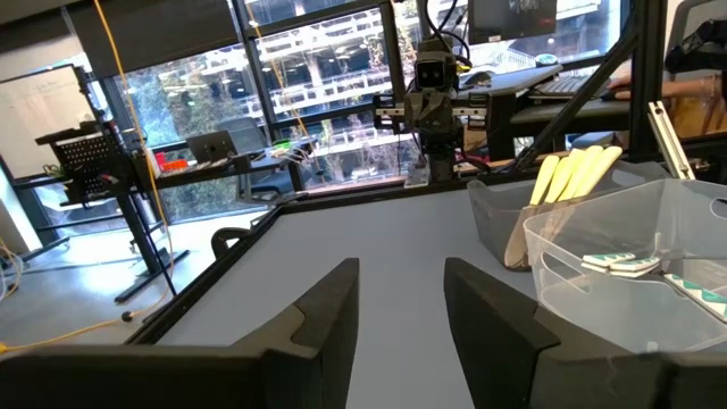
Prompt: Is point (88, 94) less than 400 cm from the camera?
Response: yes

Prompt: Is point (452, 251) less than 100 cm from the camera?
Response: yes

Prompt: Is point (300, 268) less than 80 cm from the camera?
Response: yes

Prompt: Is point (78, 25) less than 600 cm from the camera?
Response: yes

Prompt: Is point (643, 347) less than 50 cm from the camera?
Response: yes

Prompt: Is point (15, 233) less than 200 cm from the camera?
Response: no

